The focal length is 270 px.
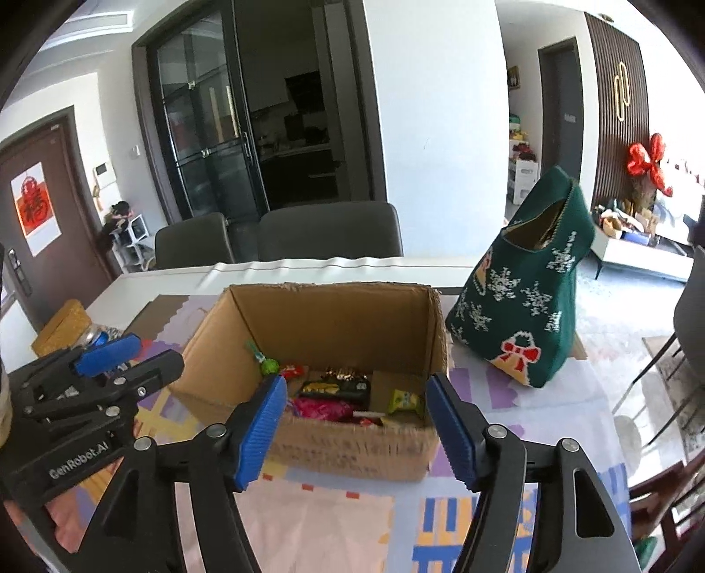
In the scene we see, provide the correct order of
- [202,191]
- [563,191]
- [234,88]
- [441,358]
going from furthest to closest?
[202,191] → [234,88] → [563,191] → [441,358]

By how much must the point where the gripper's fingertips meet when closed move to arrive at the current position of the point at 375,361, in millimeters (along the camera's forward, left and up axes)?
(207, -23, -36)

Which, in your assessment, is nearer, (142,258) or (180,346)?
(180,346)

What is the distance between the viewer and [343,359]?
0.343 meters

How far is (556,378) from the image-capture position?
301 millimetres

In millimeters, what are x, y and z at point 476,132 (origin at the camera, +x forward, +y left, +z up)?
(968, -543, 778)

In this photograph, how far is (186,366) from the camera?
8.64 inches

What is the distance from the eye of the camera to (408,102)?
0.941m

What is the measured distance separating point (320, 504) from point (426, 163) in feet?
4.236

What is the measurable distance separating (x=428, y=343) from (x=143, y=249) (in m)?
2.205

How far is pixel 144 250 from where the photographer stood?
5.224 ft

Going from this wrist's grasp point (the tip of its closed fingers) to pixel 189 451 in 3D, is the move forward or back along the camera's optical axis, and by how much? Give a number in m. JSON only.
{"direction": "back", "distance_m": 0.065}

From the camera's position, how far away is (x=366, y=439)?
15.9 centimetres

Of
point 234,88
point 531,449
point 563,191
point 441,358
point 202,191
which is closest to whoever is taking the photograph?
point 531,449

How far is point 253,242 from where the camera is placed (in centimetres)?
175.4

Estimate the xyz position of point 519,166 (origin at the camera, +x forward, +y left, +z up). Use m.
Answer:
(2.536, -1.958, 1.647)

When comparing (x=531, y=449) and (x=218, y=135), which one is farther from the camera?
(x=218, y=135)

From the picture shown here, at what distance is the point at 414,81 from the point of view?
872 mm

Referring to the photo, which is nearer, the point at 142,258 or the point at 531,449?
the point at 531,449

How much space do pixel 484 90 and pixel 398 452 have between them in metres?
1.347

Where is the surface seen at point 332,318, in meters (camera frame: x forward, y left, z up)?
(0.299, 0.026, -0.017)

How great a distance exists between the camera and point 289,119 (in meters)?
2.886

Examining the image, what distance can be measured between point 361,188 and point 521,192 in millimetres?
2493

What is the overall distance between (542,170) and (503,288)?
3.416 m

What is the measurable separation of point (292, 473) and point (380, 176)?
1248 millimetres

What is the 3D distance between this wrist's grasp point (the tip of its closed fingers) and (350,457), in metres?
0.107

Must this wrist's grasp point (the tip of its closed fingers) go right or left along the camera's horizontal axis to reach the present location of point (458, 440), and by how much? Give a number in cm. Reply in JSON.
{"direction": "right", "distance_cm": 3.4}
